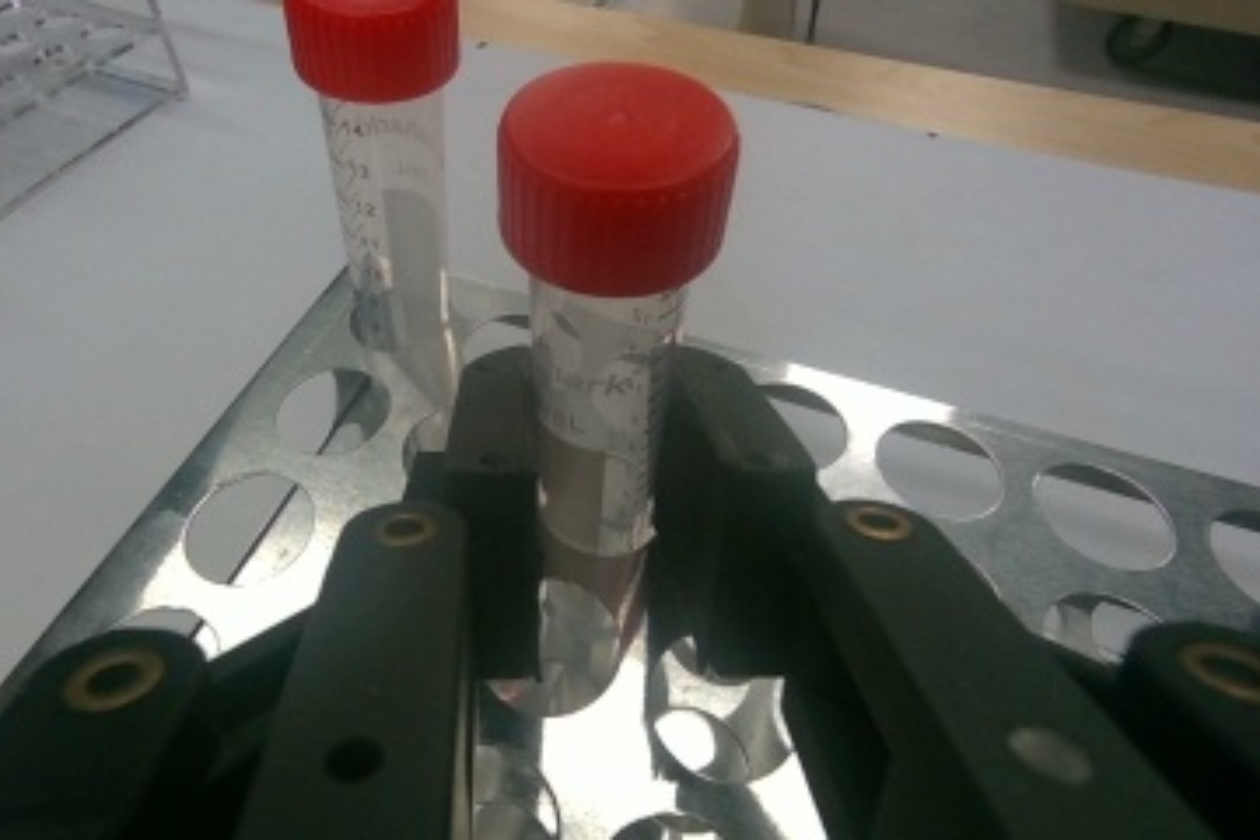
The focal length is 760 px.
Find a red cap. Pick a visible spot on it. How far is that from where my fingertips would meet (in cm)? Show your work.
Where the fingertips would meet: at (601, 464), depth: about 11.2 cm
Red cap: at (617, 138), depth: about 5.8 cm
Forward = object depth - fingertip depth = 5.8 - 11.2 = -5.4 cm
Right of the fingertips: about -0.3 cm
Down from the fingertips: about -2.8 cm
Straight-line distance = sqrt(forward^2 + right^2 + down^2) = sqrt((-5.4)^2 + (-0.3)^2 + (-2.8)^2) = 6.1 cm
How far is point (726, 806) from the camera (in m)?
0.09
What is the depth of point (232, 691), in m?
0.07
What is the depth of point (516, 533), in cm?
7.7
